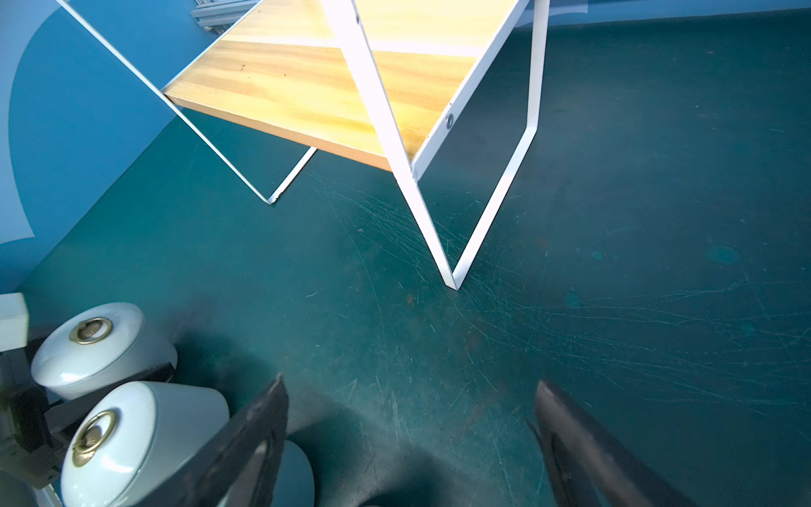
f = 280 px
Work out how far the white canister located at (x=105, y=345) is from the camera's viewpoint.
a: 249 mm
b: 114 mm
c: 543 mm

a: 249 mm

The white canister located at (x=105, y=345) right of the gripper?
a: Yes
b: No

b: No

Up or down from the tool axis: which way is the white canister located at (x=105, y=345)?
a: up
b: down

b: down

